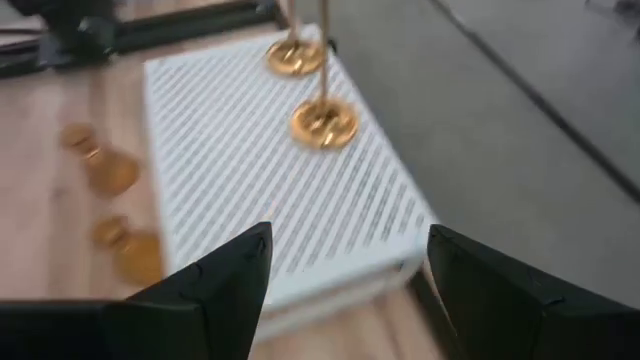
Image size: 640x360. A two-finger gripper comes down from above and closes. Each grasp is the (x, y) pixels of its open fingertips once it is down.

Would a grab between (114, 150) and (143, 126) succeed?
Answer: No

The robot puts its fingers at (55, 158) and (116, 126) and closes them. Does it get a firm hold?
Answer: Yes

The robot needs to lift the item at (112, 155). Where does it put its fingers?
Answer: [[78, 165], [109, 137]]

